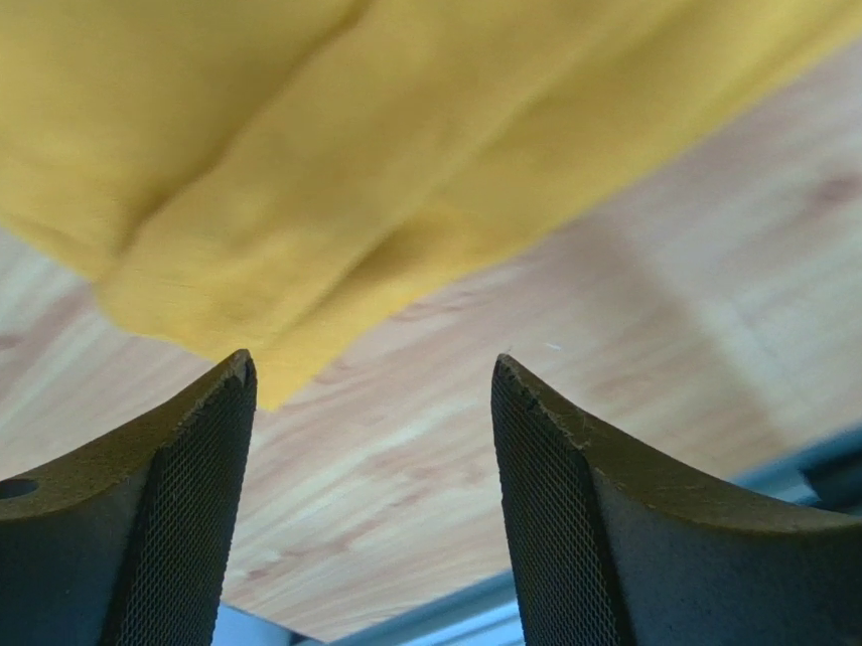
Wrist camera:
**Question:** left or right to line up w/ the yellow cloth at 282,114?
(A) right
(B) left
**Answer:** B

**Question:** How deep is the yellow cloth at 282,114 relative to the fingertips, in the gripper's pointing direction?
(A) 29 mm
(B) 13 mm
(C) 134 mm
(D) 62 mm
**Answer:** D

